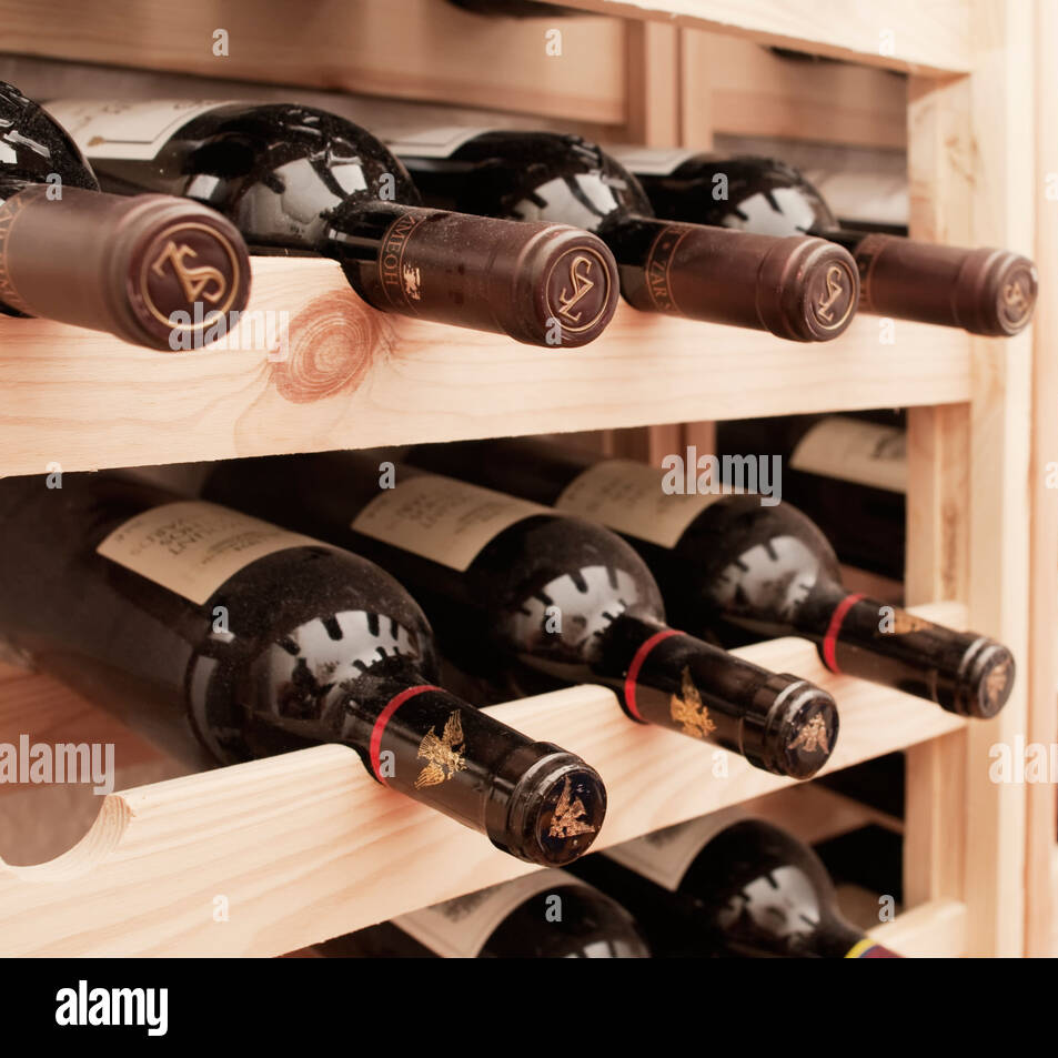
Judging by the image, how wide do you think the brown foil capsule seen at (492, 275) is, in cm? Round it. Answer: approximately 3 centimeters
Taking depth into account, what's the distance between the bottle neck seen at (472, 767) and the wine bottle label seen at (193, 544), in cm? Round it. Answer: approximately 13 centimeters
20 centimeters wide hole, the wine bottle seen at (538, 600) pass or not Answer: yes
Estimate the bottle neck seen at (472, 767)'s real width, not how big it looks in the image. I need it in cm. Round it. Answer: approximately 3 centimeters
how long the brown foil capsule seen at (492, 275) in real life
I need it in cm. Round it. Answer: approximately 7 centimeters
